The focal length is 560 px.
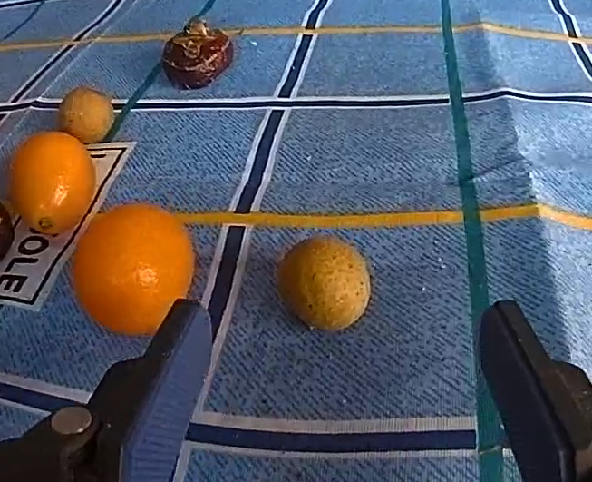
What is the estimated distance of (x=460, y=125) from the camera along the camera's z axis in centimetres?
21.8

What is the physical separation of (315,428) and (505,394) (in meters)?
0.058

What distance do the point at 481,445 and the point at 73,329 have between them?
12.5 cm

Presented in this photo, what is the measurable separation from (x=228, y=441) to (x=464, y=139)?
145 mm

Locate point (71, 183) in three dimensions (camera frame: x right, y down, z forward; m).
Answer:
(-0.081, -0.019, 0.189)

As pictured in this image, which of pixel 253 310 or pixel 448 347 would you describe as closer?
pixel 448 347

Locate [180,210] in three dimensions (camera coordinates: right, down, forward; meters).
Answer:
(-0.042, -0.011, 0.201)

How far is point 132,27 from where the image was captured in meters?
0.334

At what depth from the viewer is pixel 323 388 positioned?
14.6cm

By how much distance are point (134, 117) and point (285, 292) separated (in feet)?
0.461

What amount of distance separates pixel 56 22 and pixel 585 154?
0.359m

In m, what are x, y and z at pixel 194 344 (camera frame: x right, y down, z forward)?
(-0.020, 0.021, 0.108)

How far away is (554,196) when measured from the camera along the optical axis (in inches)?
7.11

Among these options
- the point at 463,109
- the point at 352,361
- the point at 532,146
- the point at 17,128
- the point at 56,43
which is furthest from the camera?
the point at 56,43

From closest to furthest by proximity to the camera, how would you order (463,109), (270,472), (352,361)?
1. (270,472)
2. (352,361)
3. (463,109)

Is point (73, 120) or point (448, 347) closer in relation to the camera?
point (448, 347)

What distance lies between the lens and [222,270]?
7.12 inches

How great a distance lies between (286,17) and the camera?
12.54 inches

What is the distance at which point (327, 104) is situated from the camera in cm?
24.3

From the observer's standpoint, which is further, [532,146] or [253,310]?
[532,146]

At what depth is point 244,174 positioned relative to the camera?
215 mm

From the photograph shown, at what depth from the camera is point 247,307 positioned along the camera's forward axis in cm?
17.0
